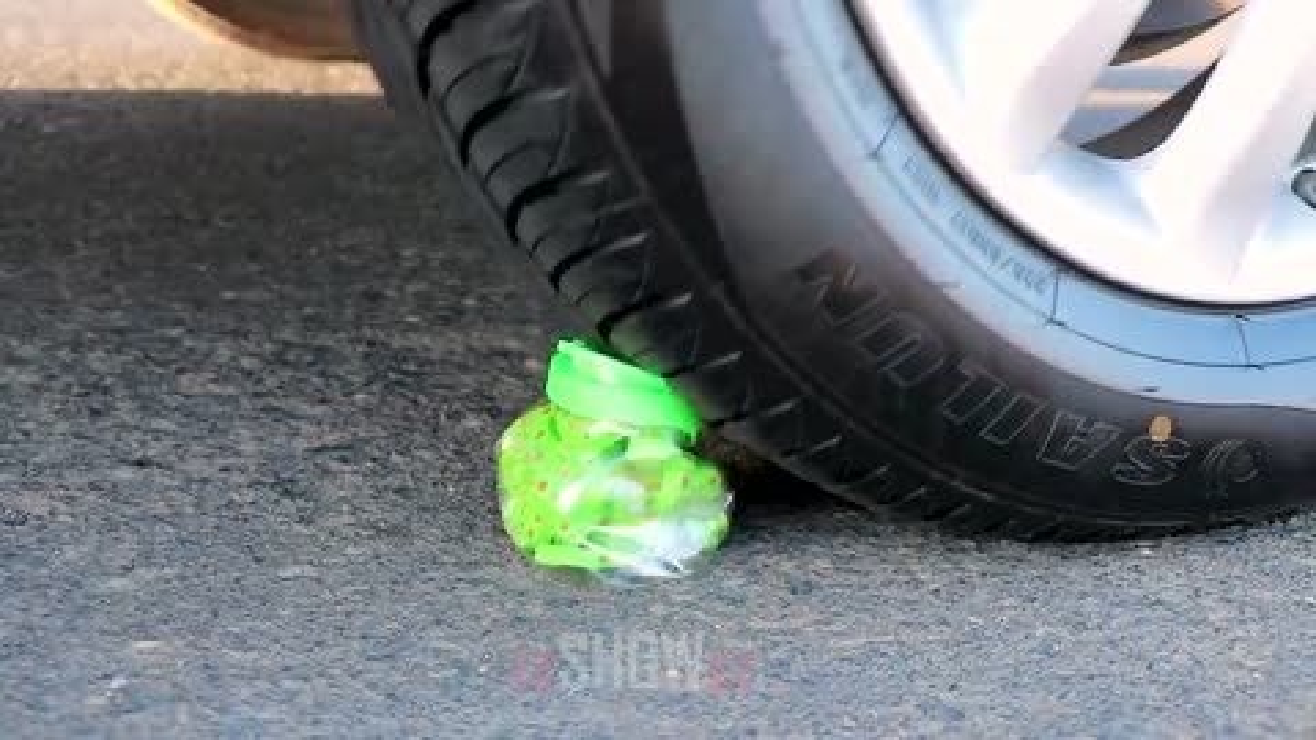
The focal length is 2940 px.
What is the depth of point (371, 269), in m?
1.172
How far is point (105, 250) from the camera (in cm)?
118.0
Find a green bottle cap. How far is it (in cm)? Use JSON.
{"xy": [615, 390], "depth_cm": 91.0}
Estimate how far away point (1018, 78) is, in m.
0.890
